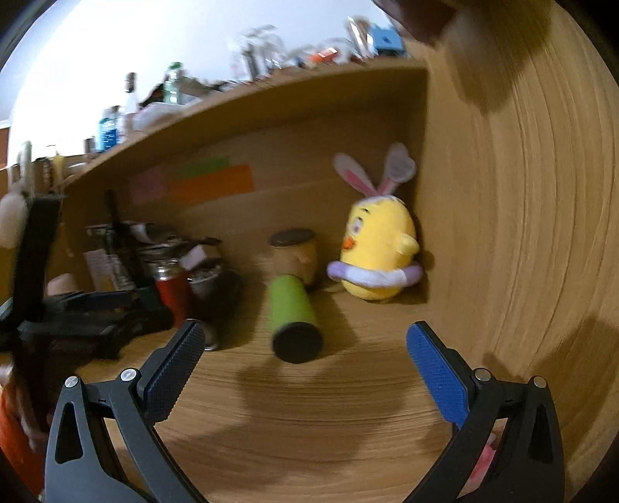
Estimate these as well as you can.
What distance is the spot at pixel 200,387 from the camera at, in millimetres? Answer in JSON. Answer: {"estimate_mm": 260}
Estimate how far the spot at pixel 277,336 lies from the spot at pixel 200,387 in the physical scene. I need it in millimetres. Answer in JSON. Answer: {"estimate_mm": 130}
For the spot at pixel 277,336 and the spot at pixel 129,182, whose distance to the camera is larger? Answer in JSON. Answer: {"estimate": "spot at pixel 129,182"}
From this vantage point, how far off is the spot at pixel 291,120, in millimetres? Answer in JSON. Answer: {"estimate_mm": 420}
